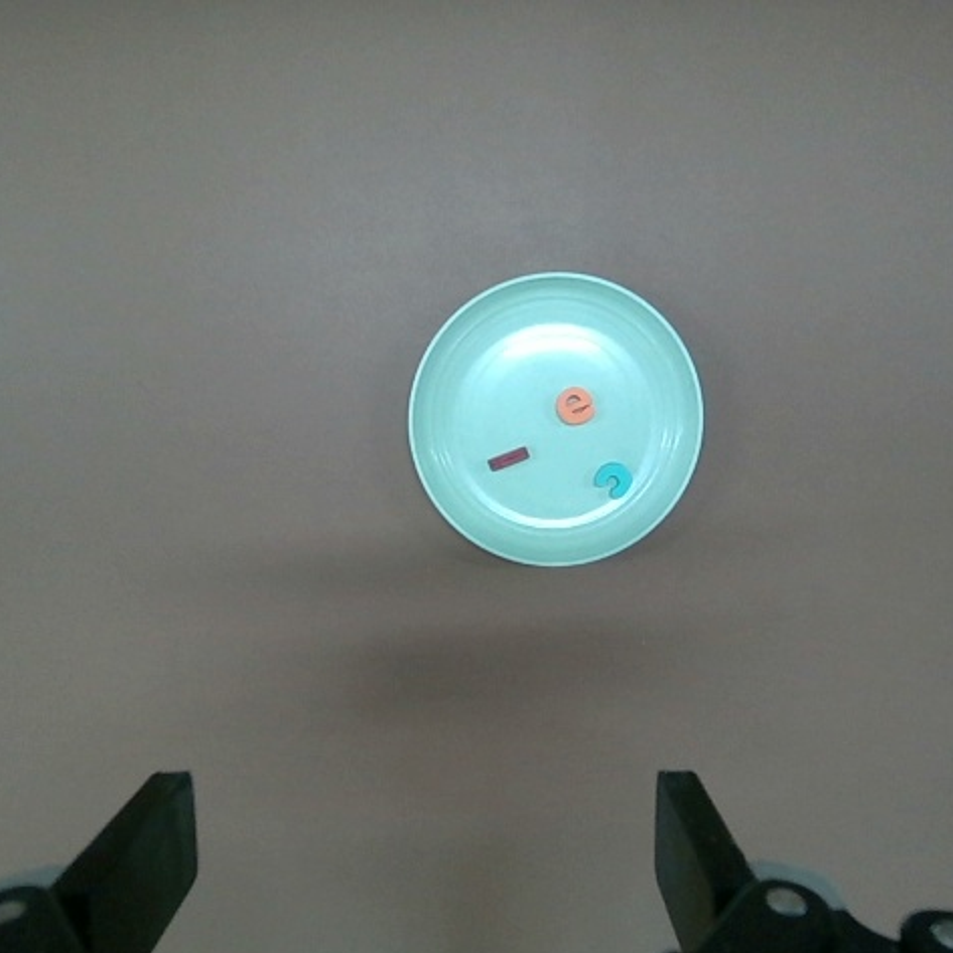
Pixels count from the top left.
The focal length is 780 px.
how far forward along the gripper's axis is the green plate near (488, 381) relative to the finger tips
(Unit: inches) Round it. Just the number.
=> 15
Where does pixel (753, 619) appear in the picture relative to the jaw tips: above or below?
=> above
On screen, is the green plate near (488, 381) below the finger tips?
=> no
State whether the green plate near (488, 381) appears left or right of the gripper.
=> right
